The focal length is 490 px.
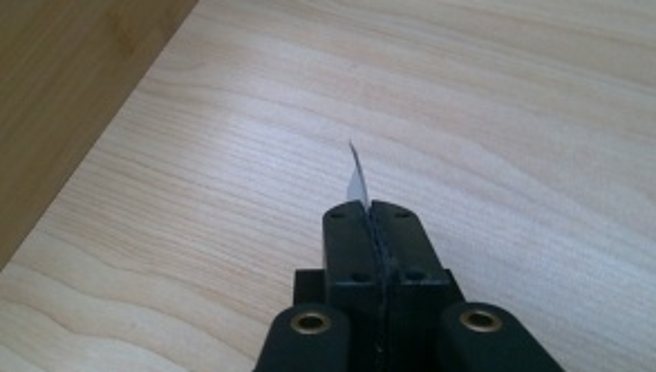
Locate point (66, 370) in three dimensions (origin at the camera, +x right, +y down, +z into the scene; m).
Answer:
(-0.096, 0.068, 0.175)

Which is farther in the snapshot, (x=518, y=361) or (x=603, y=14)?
(x=603, y=14)

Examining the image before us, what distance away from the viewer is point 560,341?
15.6 centimetres

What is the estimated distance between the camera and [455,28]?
220 millimetres

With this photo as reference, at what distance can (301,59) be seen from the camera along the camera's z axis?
225 mm

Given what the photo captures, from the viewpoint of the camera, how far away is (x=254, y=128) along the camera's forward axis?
211 mm

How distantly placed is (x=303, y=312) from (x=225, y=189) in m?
0.132

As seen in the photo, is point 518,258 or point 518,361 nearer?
point 518,361

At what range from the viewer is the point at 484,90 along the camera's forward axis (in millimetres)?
203

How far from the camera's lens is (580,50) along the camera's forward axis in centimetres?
20.5

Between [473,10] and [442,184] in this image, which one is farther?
[473,10]

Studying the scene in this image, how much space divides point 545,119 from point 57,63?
19.3 centimetres

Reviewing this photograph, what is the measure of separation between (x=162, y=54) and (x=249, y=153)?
0.250 feet

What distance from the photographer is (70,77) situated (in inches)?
7.79

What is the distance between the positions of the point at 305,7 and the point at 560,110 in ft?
0.413

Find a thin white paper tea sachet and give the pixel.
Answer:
(359, 178)

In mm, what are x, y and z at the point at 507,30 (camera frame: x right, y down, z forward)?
(78, -68, 216)

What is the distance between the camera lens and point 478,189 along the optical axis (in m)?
0.184
